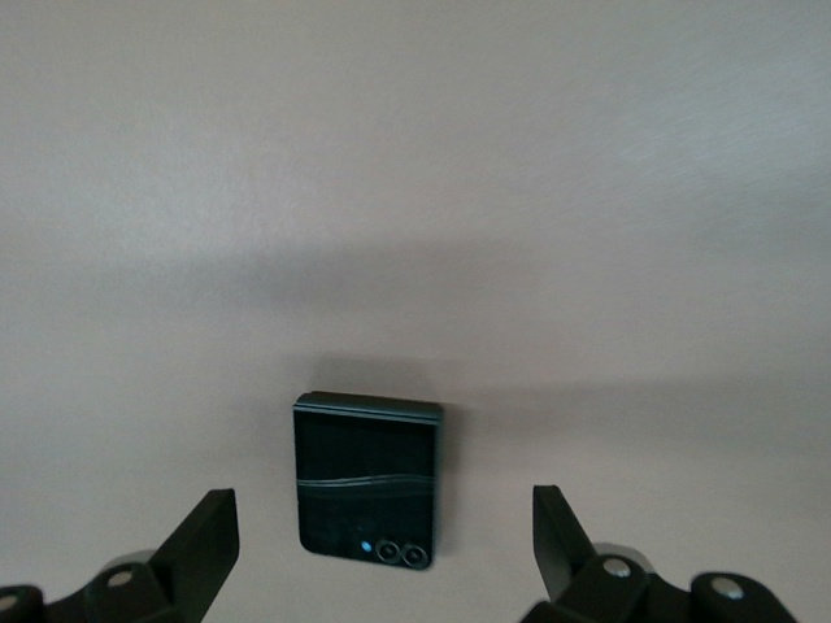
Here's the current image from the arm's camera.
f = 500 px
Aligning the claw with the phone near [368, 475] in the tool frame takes 1.3 centimetres left and 2.6 centimetres down.
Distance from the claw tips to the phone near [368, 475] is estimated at 7.8 centimetres.
